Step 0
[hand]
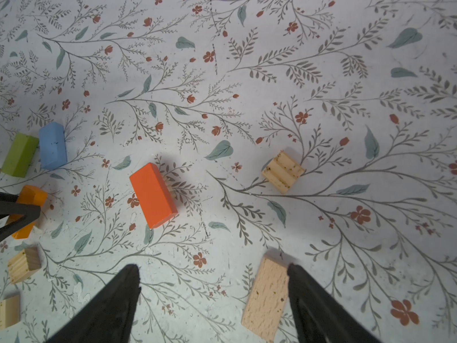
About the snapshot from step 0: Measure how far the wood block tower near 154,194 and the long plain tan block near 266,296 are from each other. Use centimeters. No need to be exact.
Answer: 14
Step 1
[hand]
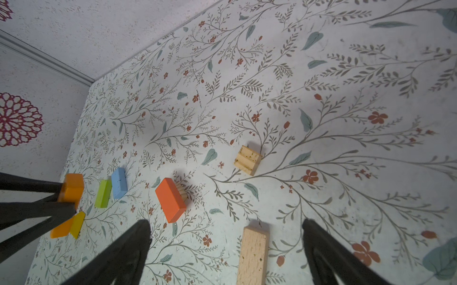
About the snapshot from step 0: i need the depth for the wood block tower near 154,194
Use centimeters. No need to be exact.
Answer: 20
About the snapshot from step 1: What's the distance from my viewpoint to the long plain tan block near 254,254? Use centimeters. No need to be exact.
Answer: 18
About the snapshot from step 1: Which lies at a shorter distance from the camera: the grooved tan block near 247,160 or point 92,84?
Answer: grooved tan block near 247,160
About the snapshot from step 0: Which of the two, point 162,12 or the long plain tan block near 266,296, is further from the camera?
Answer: point 162,12
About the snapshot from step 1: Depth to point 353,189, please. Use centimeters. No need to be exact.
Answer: 16
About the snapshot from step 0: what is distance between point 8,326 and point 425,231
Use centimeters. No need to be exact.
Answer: 46
